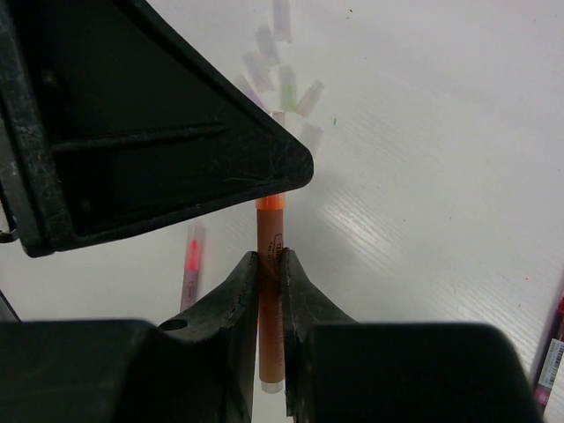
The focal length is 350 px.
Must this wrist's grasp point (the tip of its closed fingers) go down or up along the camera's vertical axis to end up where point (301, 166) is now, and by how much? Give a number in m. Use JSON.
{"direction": "up", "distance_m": 0.036}

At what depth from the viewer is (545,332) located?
0.222 m

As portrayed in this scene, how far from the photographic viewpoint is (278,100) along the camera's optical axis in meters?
0.309

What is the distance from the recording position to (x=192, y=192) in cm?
10.4

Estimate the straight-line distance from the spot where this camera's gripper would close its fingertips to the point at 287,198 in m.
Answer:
0.143

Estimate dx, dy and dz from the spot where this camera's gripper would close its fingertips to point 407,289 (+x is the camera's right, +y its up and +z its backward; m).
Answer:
(0.094, -0.035, -0.101)

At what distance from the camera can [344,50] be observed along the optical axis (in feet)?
0.988

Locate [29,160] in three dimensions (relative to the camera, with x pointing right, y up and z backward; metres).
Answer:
(-0.054, 0.011, -0.074)

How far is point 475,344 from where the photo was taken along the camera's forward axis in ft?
0.107

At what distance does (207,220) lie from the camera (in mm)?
303

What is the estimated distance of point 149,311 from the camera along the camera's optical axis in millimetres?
300

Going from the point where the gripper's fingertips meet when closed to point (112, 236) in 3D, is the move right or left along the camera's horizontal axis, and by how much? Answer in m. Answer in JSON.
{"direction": "left", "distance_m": 0.039}

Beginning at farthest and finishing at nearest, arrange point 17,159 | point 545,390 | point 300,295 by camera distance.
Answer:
1. point 545,390
2. point 300,295
3. point 17,159

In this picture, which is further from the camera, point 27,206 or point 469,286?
point 469,286

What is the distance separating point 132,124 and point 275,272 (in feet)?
0.234

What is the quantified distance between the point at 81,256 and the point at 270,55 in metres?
0.261

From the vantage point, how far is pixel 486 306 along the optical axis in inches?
9.22

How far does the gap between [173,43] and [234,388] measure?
3.25 inches

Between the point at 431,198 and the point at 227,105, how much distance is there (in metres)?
0.199

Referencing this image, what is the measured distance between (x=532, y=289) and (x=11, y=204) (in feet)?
0.910

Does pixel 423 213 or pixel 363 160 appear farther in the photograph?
pixel 363 160

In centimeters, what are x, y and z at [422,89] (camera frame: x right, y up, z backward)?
(11.1, 9.9, -27.6)

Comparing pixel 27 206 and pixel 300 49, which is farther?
pixel 300 49

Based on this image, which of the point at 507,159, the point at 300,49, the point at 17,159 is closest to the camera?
the point at 17,159

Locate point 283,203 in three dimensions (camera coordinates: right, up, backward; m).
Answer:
(0.000, 0.004, -0.142)

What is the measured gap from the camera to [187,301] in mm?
292

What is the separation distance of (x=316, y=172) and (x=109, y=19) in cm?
21.3
